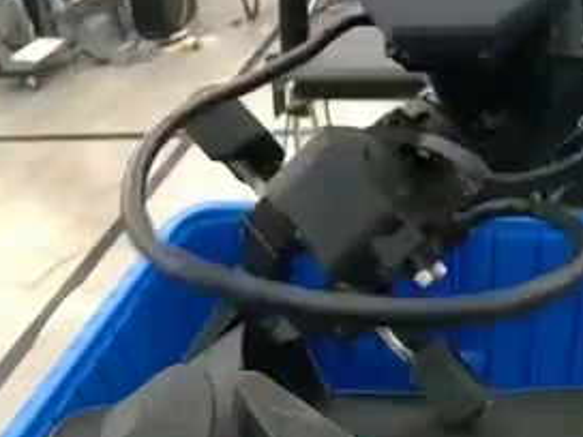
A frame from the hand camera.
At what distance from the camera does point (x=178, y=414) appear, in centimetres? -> Roughly 8 cm from the viewpoint.
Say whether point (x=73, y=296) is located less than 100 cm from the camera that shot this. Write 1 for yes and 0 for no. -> 0
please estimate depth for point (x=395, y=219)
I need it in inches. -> 10 in from the camera.
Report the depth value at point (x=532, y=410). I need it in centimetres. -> Its depth is about 30 cm.
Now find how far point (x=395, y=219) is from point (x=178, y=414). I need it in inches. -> It's about 8 in.
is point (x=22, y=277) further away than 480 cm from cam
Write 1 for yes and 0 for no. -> 0
